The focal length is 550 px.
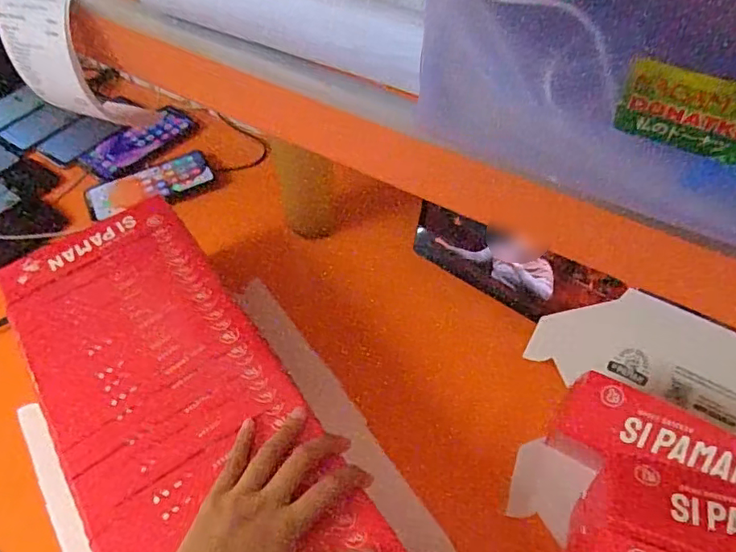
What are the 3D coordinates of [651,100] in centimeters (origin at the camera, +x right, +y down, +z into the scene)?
(11.5, -7.1, 22.2)

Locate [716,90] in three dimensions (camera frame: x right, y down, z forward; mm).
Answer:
(131, -70, 207)

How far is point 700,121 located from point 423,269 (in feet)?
1.458

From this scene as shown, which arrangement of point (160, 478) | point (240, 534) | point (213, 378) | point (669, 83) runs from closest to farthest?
point (669, 83) < point (240, 534) < point (160, 478) < point (213, 378)

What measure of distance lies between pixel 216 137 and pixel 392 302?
373 mm

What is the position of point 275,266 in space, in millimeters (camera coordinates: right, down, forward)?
(-111, -11, 663)

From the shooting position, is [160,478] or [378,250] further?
[378,250]

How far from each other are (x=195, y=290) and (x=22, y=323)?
15.4cm

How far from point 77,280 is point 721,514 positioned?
0.573 m

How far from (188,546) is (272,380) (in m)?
0.142

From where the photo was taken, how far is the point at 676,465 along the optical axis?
416 mm

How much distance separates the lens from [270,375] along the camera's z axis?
0.469 meters

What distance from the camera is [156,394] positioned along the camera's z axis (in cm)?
45.2

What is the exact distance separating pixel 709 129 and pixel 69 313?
50.4cm

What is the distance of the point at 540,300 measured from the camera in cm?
59.0

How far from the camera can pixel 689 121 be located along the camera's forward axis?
0.723 ft

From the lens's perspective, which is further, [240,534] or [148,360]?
[148,360]

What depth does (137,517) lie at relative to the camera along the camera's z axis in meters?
0.400

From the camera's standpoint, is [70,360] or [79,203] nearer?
[70,360]

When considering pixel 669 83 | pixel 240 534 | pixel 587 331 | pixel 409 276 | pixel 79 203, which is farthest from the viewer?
pixel 79 203

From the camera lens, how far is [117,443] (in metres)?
0.424

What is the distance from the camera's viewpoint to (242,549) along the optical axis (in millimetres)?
369

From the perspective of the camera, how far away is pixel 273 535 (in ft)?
1.240
